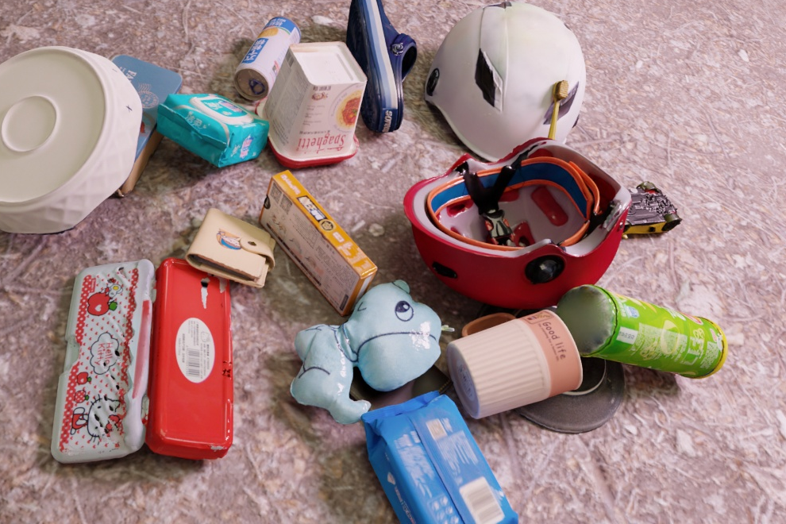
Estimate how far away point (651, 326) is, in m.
0.729
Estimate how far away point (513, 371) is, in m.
0.691
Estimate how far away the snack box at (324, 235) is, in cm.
77.6
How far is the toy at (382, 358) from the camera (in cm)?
70.7
